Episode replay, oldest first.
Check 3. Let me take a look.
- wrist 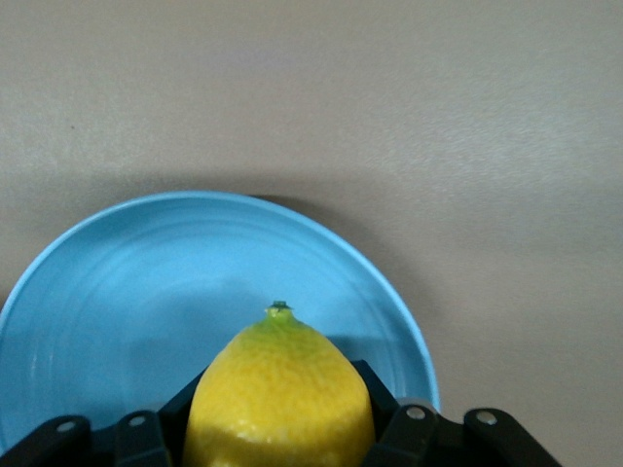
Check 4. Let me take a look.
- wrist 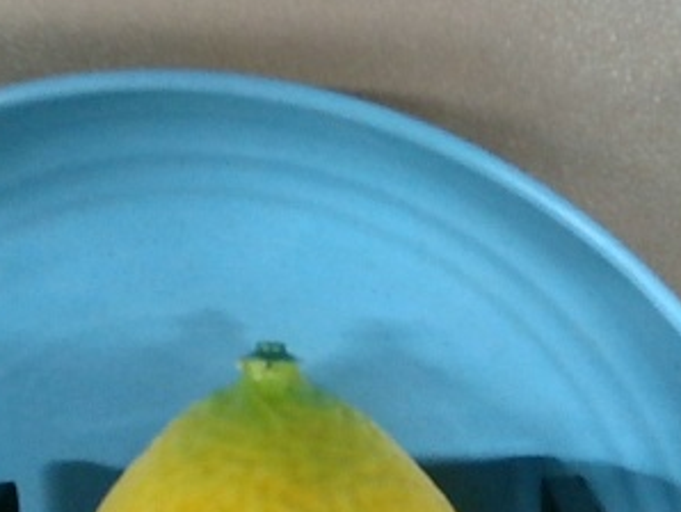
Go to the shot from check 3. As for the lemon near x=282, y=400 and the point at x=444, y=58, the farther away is the point at x=444, y=58.
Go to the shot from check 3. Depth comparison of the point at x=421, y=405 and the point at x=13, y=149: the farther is the point at x=13, y=149.
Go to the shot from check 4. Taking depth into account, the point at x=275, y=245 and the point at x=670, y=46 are 7.3 cm apart.
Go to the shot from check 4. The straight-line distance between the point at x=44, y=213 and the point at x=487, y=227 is 7.1 cm.
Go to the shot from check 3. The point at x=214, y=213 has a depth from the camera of 16.1 cm.
